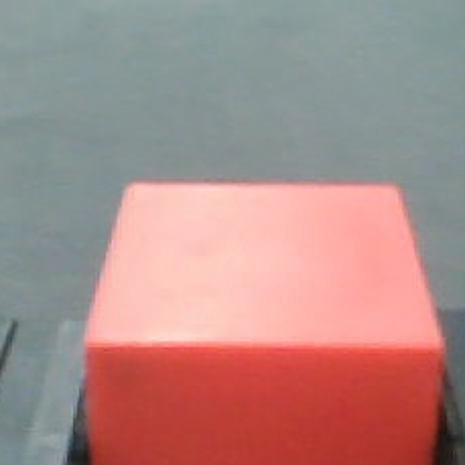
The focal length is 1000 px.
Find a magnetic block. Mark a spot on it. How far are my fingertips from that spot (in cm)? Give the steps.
Where the fingertips would meet: at (249, 359), depth ≈ 12.0 cm
Magnetic block: at (264, 344), depth ≈ 9.2 cm
Ahead = object depth - fingertip depth = 9.2 - 12.0 = -2.8 cm
Right of the fingertips ≈ 0.1 cm
Down from the fingertips ≈ -0.9 cm
Total distance = sqrt(ahead^2 + right^2 + down^2) = sqrt((-2.8)^2 + 0.1^2 + (-0.9)^2) = 2.9 cm
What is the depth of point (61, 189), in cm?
58.7
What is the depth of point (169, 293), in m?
0.10
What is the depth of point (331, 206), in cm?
11.5
